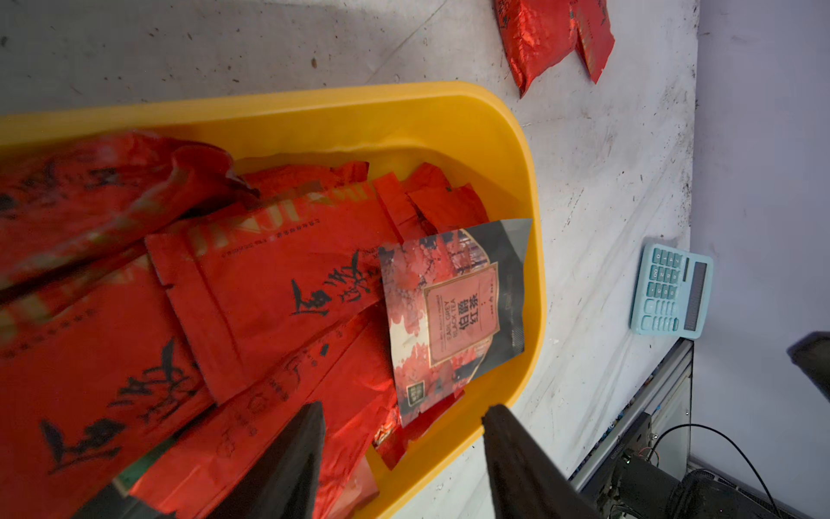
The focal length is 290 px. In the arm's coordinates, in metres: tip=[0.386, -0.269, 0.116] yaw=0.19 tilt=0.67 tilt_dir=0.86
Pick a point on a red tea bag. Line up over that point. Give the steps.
Red tea bag: pixel (105, 388)
Spot straight below the gripper: (366, 378)
Offset right in the image ≈ -0.077 m
Offset up in the image ≈ 0.019 m, after correcting for the viewing angle (in raw pixels, the point is below the landing spot)
Image right, in the arm's axes = (cos(yaw), sin(yaw)) = (cos(0.19), sin(0.19)) = (0.982, 0.189)
Image up, in the arm's axes = (-sin(yaw), cos(yaw)) = (-0.189, 0.982)
Move = offset right · image right + offset up · image up = -0.077 · (0.982, 0.189) + 0.019 · (-0.189, 0.982) = (-0.079, 0.004) m
Goal = tip + move = (0.386, -0.269) + (-0.079, 0.004) = (0.307, -0.265) m
Length of the move = √((-0.079)² + 0.004²) = 0.079 m
Lined up before moving (within 0.02 m)? 0.079 ≥ 0.02, so no
